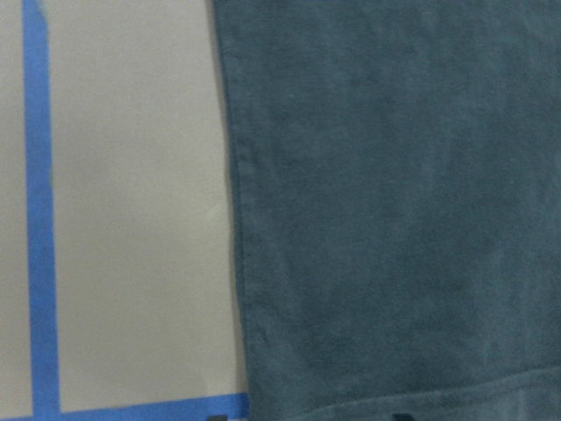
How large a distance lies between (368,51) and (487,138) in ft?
0.211

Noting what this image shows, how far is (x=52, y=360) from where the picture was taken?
0.152 m

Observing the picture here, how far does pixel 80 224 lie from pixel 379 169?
4.81 inches

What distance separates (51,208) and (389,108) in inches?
5.62

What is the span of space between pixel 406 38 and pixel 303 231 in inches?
3.80

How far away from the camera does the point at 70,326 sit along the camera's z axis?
15.4 cm

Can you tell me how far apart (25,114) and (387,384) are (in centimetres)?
17.9

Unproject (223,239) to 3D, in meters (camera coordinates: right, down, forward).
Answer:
(-0.023, 0.010, 0.163)

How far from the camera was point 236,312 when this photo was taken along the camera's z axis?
0.161 meters

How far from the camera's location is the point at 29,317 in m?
0.153

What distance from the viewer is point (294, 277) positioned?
0.537 ft

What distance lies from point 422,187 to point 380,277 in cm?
4.2

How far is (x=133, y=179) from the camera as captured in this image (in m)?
0.161

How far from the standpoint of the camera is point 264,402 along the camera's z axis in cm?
15.8

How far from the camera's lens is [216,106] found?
168 mm

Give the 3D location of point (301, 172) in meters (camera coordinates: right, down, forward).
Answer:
(0.008, -0.017, 0.168)

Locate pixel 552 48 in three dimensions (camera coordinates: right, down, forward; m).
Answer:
(0.124, -0.075, 0.185)

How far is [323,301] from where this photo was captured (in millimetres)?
164

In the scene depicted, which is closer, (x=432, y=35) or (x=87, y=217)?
(x=87, y=217)
